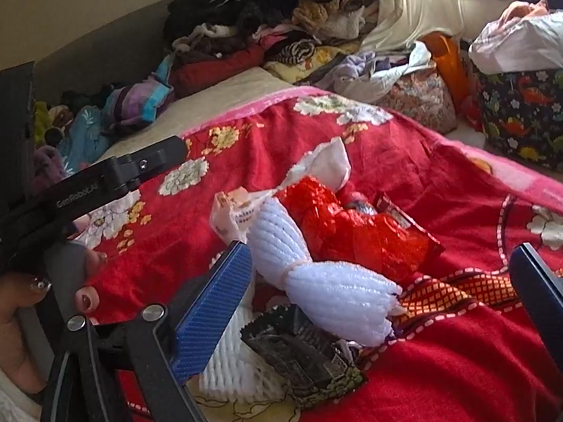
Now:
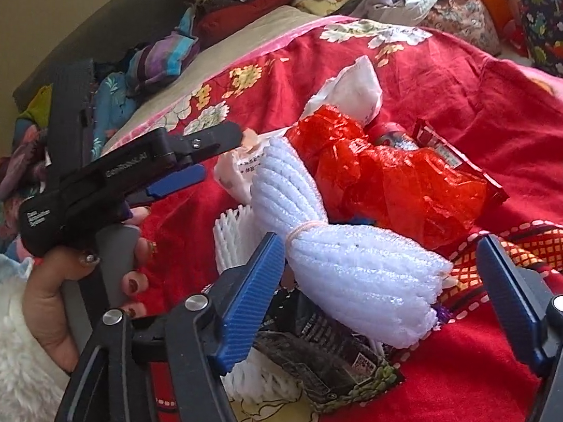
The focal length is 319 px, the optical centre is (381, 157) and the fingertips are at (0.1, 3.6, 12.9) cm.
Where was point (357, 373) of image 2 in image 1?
[334, 370]
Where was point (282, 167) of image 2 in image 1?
[277, 220]
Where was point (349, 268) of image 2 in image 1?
[333, 286]
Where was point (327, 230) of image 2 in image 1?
[315, 264]
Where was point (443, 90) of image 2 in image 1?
[399, 168]
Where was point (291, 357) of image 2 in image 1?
[284, 357]
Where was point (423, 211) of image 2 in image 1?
[381, 258]
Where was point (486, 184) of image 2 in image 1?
[428, 240]
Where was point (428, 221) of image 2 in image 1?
[384, 265]
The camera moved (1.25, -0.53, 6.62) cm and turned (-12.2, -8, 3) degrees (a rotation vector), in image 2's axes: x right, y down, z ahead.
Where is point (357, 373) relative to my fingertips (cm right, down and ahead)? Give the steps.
Same point in image 1: (334, 370)
Lens distortion: large, but it has little effect on this depth
With the camera's turn undone = (334, 370) rotated by (12.2, 8, -3) degrees = (390, 282)
Parallax in y = 282 - 373 = -91 px
Pixels from centre = 282 - 157 = 125 px
Depth = (focal length * move down - pixels from centre * move ahead) / parallax = (319 * (-0.53) - 125 * 6.62) / (-91) = (-169.07 - 827.5) / (-91) = -996.57 / (-91) = 11.0 cm
Right of the camera: about -1.0 cm
Down from the camera: about 9.0 cm
Offset = (right, down, depth) - fingertips = (-1.0, 9.0, 11.0) - (0.1, 3.6, 12.9) = (-1.1, 5.4, -1.9) cm
Between the fingers? no
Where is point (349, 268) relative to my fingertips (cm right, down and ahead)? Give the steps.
Same point in image 1: (333, 286)
Lens distortion: too large to triangulate
Depth by eye: about 11.4 cm
Right of the camera: about -1.2 cm
Down from the camera: about 4.2 cm
Offset = (right, down, depth) - fingertips = (-1.2, 4.2, 11.4) - (0.1, 3.6, 12.9) = (-1.3, 0.6, -1.5) cm
Between the fingers? yes
